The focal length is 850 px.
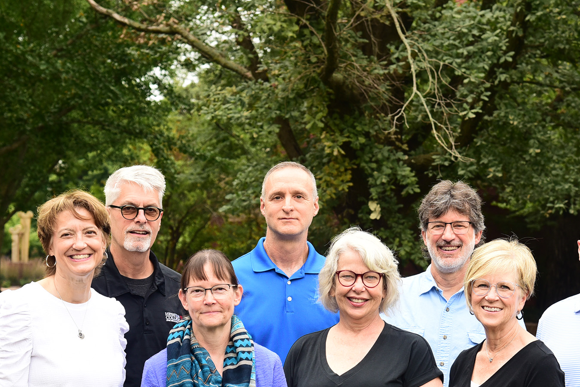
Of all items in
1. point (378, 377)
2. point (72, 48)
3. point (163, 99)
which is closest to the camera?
point (378, 377)

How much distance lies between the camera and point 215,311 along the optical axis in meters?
3.32

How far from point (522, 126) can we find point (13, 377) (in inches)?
408

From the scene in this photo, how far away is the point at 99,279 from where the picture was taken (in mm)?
4148

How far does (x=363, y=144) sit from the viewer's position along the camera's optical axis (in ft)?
39.3

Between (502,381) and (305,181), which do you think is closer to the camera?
(502,381)

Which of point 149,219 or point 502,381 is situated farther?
point 149,219

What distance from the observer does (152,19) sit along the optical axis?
13.7 m

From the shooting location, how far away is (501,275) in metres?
3.42

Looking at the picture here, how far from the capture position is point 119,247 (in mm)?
4171

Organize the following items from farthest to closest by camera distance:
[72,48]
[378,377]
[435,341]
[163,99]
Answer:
[163,99] > [72,48] > [435,341] > [378,377]

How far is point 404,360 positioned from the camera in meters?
3.39

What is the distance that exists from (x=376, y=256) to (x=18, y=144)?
15671 mm

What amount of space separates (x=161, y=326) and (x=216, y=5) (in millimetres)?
8147

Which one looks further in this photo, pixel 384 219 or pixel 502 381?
pixel 384 219

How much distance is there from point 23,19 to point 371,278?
17238 millimetres

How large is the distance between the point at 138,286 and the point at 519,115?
908cm

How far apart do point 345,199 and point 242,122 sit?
254 cm

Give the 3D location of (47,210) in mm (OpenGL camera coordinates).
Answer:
(-1031, -73, -3634)

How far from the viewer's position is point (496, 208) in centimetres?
2432

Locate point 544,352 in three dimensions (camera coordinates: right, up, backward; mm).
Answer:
(1029, -641, -3401)

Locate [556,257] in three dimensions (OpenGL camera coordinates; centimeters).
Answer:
(753, -182, -2399)

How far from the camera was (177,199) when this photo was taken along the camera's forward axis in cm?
2937
